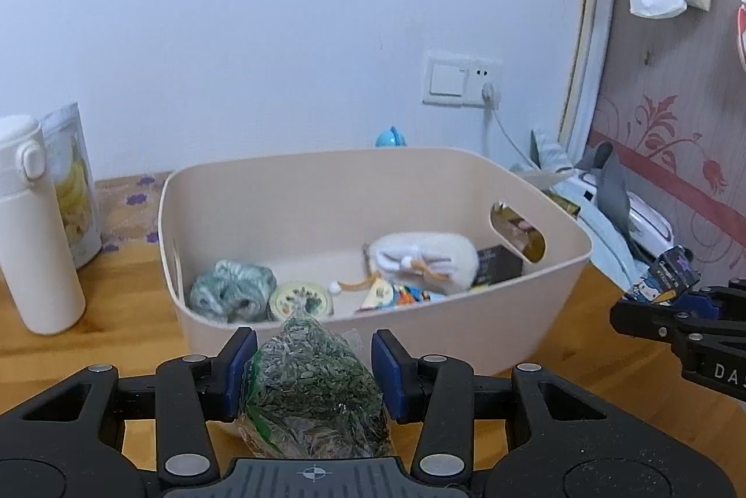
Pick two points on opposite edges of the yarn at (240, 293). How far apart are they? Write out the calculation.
True size ≈ 6.4 cm
Endpoints: (190, 285), (269, 299)
Size in the image = √((269 - 190)² + (299 - 285)²) = 80 px
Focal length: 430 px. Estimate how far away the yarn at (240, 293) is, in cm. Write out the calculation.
Distance = focal length · true size / size in the image = 430 · 6.4 / 80 = 34.4 cm
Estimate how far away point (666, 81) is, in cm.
57.5
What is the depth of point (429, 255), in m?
0.361
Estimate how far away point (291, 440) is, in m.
0.109
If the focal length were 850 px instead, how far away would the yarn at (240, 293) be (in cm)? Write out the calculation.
Distance = focal length · true size / size in the image = 850 · 6.4 / 80 = 68.0 cm
